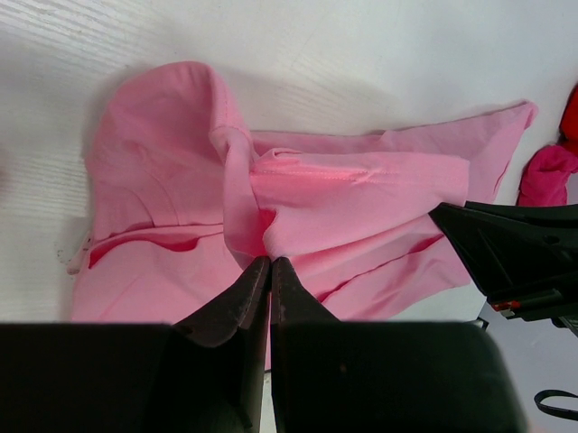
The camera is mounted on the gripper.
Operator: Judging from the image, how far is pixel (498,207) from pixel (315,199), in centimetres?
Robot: 16.4
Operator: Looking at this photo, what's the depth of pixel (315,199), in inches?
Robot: 7.0
